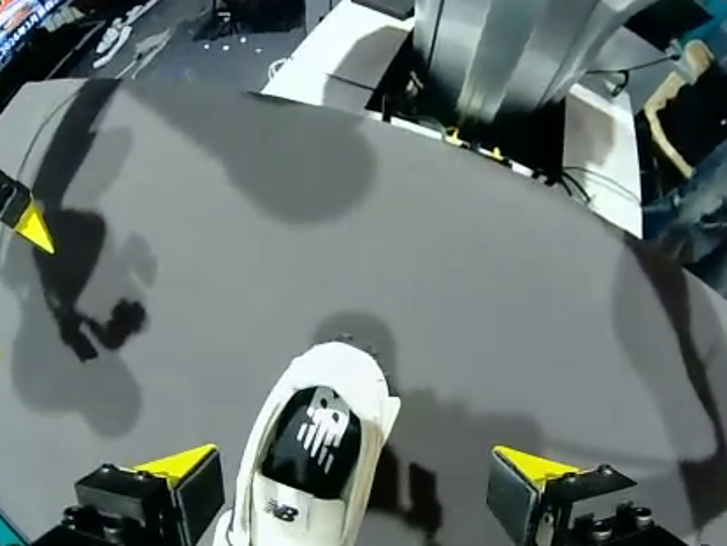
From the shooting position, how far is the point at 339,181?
354 millimetres

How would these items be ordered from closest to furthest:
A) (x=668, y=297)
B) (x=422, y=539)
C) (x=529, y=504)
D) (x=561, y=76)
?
1. (x=529, y=504)
2. (x=422, y=539)
3. (x=668, y=297)
4. (x=561, y=76)

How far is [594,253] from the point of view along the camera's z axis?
0.340 metres

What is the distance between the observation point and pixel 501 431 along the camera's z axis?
28.0 centimetres

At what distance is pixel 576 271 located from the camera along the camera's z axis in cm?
33.2

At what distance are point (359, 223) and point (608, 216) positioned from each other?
1.827 feet

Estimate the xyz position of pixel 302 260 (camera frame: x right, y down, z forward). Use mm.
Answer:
(-53, -11, 326)

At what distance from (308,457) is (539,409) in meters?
0.203

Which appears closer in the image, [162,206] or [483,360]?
[483,360]

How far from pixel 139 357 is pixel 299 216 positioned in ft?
0.652

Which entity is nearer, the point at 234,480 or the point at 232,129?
the point at 234,480

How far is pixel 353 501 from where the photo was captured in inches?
7.10

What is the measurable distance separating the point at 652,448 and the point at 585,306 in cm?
17.8

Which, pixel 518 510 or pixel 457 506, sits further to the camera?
pixel 457 506

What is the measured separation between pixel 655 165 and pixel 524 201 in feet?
4.286

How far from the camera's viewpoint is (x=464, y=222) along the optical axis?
13.54 inches

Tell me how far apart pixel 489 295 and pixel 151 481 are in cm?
30.4

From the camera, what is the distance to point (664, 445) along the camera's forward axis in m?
0.271

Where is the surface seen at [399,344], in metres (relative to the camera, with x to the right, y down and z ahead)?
(0.030, 0.059, 0.303)

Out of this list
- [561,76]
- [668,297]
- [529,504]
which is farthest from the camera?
[561,76]

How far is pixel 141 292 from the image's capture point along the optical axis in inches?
12.28

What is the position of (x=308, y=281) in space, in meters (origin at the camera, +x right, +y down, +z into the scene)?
(-0.048, 0.007, 0.320)

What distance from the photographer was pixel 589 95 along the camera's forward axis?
735 millimetres
